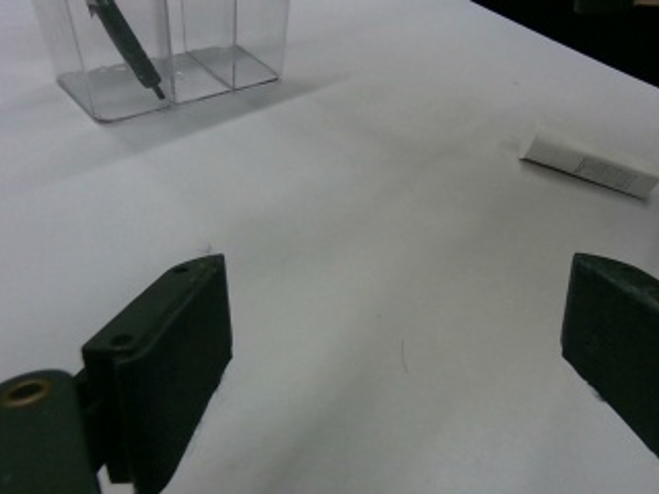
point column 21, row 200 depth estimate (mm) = 204
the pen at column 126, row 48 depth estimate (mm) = 229
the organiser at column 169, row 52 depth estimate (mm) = 246
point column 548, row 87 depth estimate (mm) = 394
